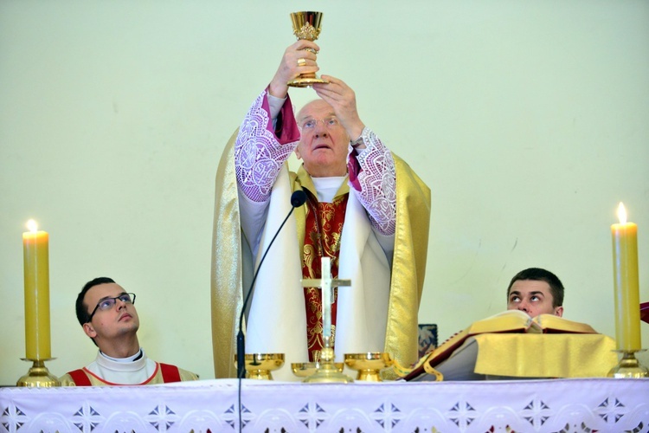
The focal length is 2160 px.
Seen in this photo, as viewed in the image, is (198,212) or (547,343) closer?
(547,343)

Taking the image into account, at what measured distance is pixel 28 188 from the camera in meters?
10.5

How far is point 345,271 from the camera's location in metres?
7.52

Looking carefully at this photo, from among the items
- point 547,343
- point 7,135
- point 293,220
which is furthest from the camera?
point 7,135

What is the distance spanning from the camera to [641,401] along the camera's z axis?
16.1ft

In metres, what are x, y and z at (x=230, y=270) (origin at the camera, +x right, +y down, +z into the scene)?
(-0.33, 0.19, 7.51)

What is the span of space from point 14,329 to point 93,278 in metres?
0.46

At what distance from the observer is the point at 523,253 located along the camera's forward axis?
1058 centimetres

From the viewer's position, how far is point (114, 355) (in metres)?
9.42

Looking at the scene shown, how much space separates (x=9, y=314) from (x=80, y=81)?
122 cm

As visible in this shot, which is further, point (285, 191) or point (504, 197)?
point (504, 197)

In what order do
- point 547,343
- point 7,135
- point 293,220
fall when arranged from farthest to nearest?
point 7,135
point 293,220
point 547,343

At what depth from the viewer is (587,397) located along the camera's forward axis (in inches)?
192

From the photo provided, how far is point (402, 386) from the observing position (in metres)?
4.87

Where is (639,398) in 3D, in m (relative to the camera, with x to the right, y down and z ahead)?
(0.72, 0.41, 4.91)

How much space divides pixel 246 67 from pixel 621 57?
187 cm

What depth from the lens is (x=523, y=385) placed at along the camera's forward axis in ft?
16.0

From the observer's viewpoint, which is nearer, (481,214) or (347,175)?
(347,175)

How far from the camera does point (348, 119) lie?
7.48 meters

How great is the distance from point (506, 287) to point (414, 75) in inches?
46.1

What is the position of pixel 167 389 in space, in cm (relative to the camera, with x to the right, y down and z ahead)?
(-36, 39, 494)

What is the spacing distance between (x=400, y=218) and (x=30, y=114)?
3.48m

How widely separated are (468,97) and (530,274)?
6.79ft
